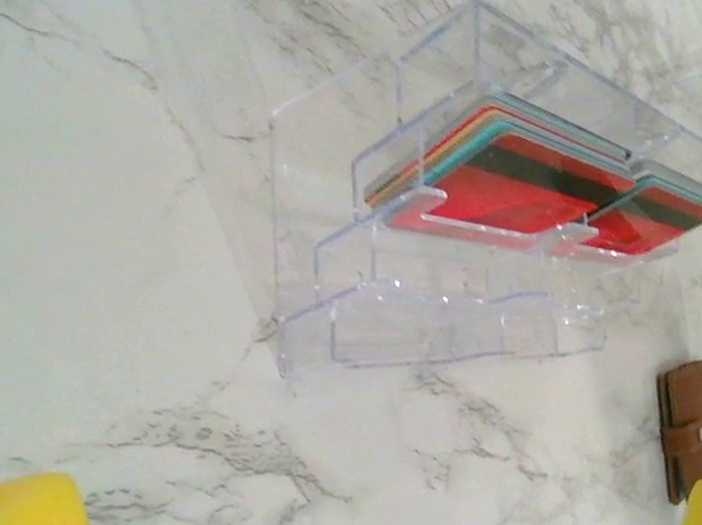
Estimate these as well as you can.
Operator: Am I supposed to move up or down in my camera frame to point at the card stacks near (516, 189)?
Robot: up
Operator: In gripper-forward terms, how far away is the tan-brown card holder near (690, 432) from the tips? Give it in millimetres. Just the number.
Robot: 290
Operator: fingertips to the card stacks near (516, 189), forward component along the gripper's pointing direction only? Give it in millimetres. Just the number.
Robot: 130
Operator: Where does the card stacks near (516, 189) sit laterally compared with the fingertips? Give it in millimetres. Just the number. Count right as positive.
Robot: +44
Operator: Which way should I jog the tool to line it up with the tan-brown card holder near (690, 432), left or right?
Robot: right
